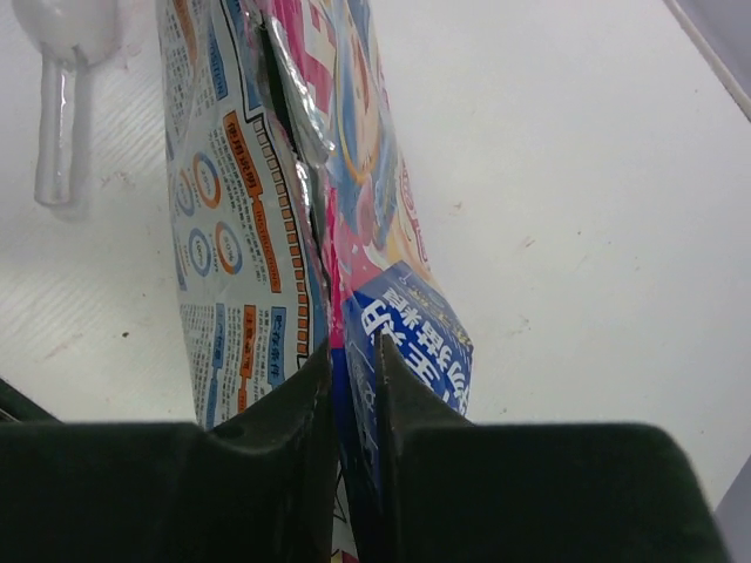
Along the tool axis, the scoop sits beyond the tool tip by 0.272 meters.
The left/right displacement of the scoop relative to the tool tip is 0.212 meters to the left.
